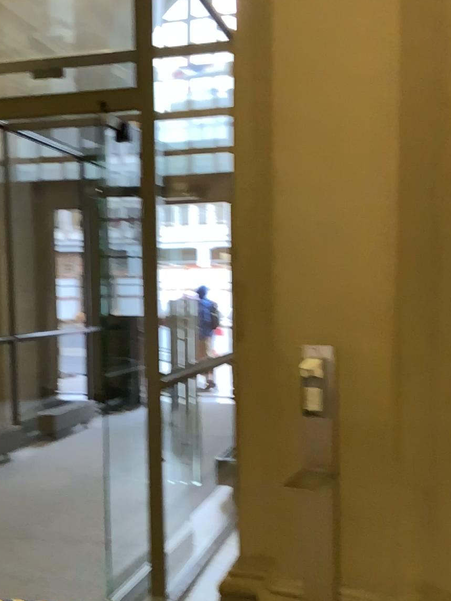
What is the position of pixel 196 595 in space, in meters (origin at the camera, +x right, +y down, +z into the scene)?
(-0.14, 1.49, 4.14)

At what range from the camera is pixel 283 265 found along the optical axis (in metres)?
3.70

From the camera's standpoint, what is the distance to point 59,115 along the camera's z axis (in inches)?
161

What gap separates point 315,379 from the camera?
3602 mm

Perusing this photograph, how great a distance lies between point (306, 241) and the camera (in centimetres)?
364

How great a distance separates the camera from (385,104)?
349 centimetres

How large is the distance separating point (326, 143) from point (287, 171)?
0.67 ft

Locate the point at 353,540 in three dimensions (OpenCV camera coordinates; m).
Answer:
(0.55, 1.03, 3.56)

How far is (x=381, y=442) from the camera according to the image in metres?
3.53

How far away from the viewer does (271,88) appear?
3.71 metres

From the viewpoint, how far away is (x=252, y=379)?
3.90 metres

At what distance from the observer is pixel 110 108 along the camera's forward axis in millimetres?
4075

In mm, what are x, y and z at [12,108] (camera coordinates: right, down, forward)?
(-1023, -919, 4061)
